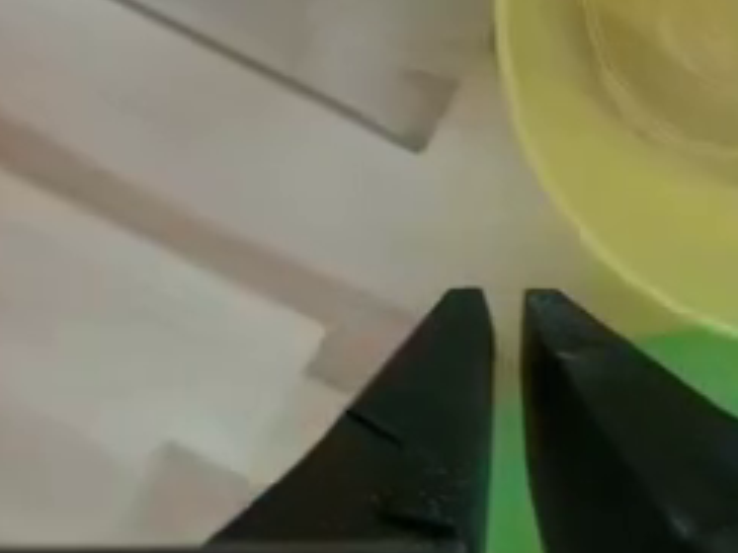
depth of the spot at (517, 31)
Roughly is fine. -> 18 cm
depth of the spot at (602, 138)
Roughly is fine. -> 19 cm
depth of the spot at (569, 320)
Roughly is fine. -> 10 cm
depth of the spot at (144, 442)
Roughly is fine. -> 23 cm
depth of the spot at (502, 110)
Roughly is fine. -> 19 cm
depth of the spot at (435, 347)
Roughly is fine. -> 9 cm
